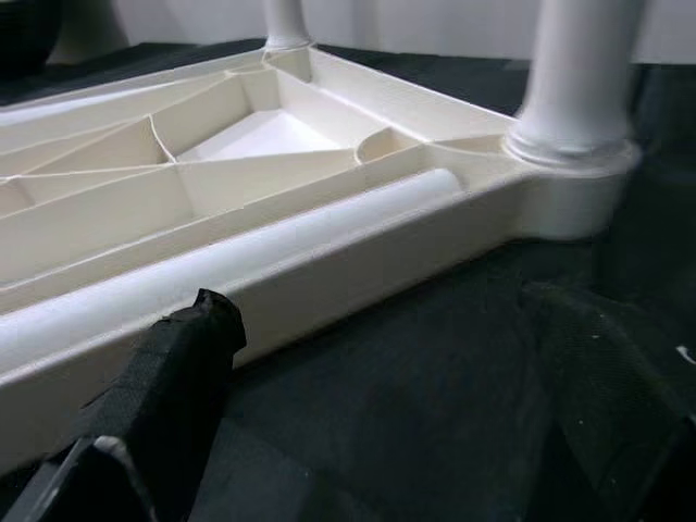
**Question:** Between pixel column 263, row 182 and pixel column 103, row 19, which is at greater depth?
**Answer:** Pixel column 103, row 19.

**Question:** Estimate the distance that separates pixel column 334, row 291 and pixel column 431, row 117. (in m)
**Answer:** About 0.144m.

**Question:** Guess how far pixel column 431, row 117 is from the lens. (in m)
**Answer:** About 0.263m.

